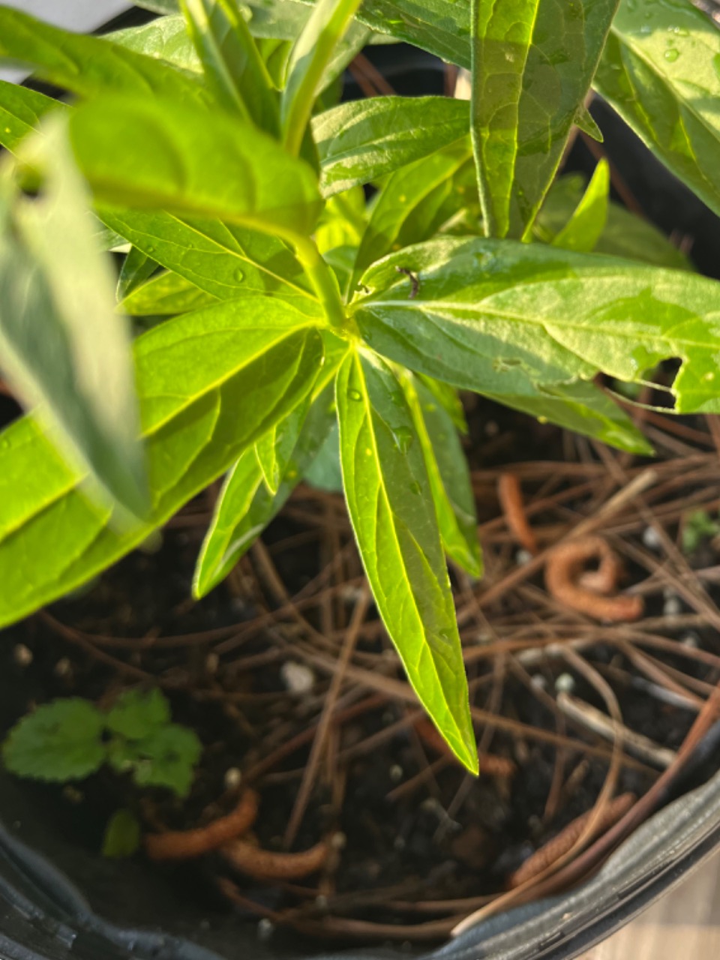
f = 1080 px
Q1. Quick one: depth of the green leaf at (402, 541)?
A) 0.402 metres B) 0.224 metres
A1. B) 0.224 metres

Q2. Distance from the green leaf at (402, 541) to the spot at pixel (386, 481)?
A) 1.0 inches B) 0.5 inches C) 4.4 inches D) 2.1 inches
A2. B) 0.5 inches

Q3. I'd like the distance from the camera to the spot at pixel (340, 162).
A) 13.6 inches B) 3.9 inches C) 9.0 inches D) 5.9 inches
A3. C) 9.0 inches

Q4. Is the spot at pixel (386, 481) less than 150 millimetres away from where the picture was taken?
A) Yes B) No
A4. B) No

